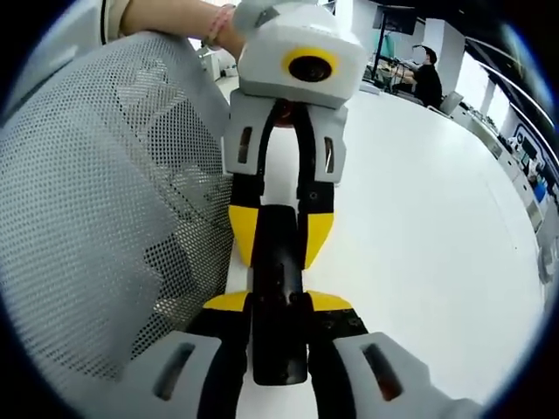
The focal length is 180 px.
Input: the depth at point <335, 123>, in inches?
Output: 4.8 inches
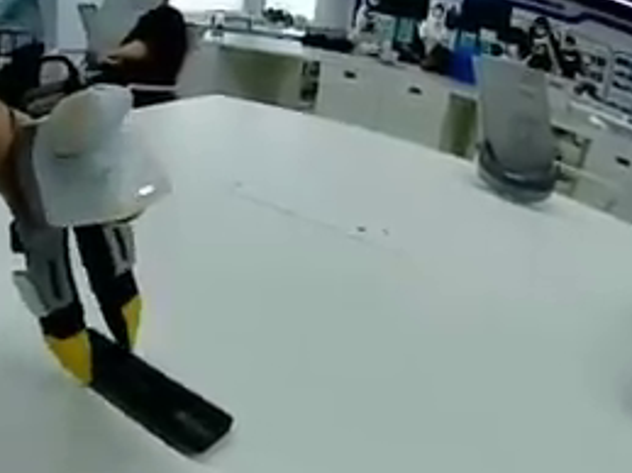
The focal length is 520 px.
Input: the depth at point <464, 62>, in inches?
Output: 130.4 inches
